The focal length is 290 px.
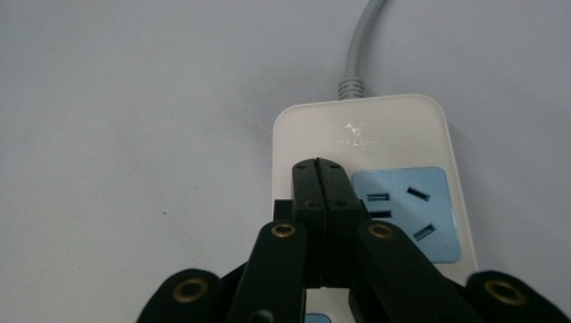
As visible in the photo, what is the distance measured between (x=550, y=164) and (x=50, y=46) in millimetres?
318

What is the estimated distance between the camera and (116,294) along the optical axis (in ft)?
0.471

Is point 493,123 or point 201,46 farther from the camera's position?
point 201,46

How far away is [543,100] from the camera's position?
5.40 inches

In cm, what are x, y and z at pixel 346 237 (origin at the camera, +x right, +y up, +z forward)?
(1.6, -1.9, 7.4)

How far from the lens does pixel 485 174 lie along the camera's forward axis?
0.131m

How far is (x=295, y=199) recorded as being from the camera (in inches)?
3.06

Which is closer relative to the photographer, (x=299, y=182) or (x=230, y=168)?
(x=299, y=182)

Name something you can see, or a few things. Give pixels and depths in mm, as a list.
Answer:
- strip (404, 147): 113 mm

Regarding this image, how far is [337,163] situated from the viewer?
4.47 inches

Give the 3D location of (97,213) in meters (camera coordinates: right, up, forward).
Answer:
(-0.104, -0.029, 0.161)

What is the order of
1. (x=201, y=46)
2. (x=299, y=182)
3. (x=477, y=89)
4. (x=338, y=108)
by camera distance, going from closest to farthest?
1. (x=299, y=182)
2. (x=338, y=108)
3. (x=477, y=89)
4. (x=201, y=46)

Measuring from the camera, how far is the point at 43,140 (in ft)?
0.615

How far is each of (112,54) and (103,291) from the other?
0.154 m

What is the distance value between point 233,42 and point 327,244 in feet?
0.500

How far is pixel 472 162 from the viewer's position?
0.440ft

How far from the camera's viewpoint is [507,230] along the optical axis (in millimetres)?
122
